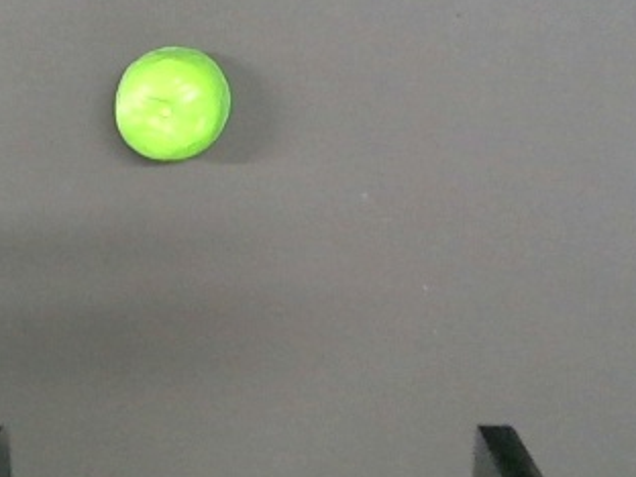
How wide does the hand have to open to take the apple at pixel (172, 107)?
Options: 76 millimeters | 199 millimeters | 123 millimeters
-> 76 millimeters
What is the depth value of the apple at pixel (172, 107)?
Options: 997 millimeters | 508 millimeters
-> 508 millimeters
